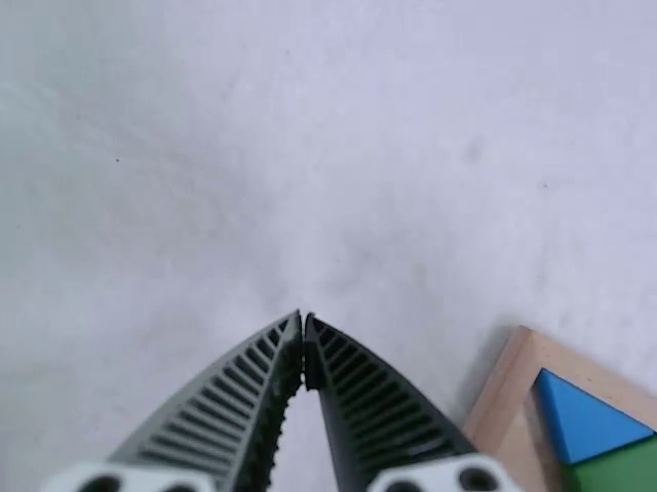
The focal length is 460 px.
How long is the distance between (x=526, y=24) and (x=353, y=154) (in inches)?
3.05

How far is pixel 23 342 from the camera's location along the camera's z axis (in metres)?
0.143

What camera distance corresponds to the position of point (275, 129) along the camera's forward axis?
0.502 feet

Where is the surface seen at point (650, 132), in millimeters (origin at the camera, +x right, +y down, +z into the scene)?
(117, -42, 168)

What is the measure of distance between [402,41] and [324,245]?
2.93 inches

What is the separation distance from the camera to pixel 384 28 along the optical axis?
0.158 m

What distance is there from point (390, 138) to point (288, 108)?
0.117 ft

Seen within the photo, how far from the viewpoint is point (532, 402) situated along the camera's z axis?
0.158 m

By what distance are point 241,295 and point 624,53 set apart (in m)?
0.161

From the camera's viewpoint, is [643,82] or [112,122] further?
[643,82]

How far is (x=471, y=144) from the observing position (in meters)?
0.160

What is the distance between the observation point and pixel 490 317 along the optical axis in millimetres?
160

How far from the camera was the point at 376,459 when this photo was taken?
0.080 meters

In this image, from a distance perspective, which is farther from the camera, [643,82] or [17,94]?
[643,82]

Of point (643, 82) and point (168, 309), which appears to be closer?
point (168, 309)

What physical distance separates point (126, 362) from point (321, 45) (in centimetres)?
12.1

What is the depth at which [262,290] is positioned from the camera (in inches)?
5.96

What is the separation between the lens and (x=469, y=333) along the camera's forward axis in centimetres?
15.9

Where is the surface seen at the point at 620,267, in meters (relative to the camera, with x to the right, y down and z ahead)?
(0.104, 0.007, 0.166)

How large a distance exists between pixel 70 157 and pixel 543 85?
0.525 feet

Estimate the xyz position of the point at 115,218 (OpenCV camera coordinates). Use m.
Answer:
(-0.067, -0.009, 0.147)
